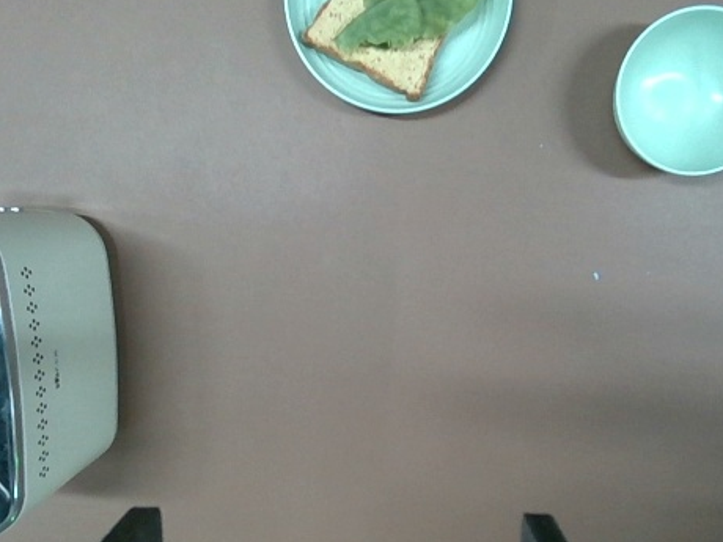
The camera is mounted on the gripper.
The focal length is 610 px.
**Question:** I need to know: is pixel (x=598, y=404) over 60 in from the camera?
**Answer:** nope

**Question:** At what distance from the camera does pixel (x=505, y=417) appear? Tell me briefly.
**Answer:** 23.3 in.

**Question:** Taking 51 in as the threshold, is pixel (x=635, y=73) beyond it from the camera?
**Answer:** nope

